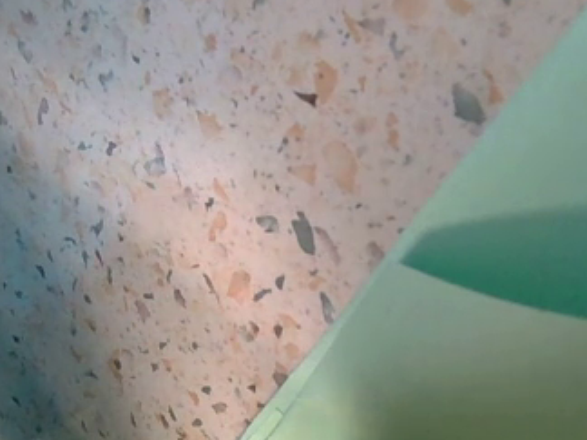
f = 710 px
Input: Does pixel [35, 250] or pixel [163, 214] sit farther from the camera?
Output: pixel [35, 250]
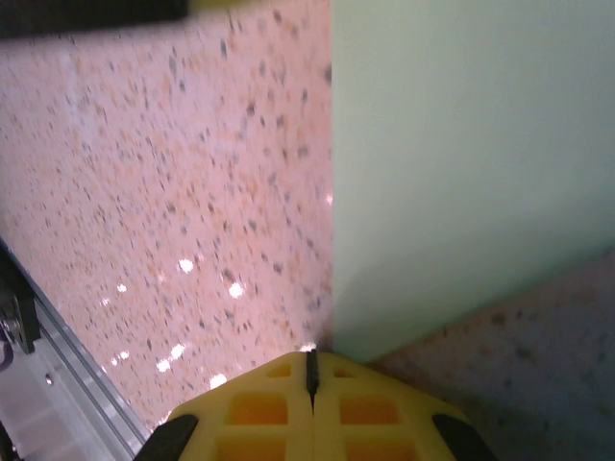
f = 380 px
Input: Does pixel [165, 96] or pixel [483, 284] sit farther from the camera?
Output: pixel [165, 96]
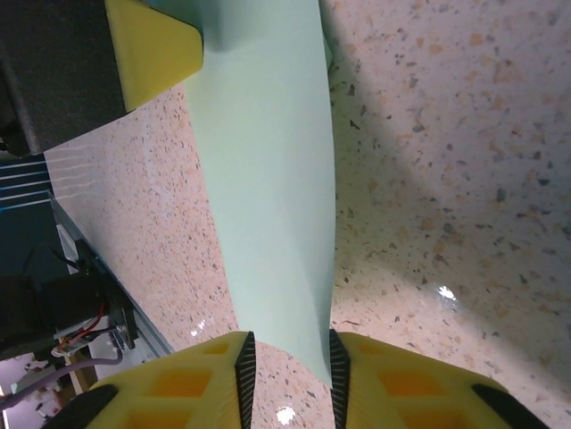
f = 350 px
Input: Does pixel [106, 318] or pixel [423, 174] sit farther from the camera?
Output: pixel [106, 318]
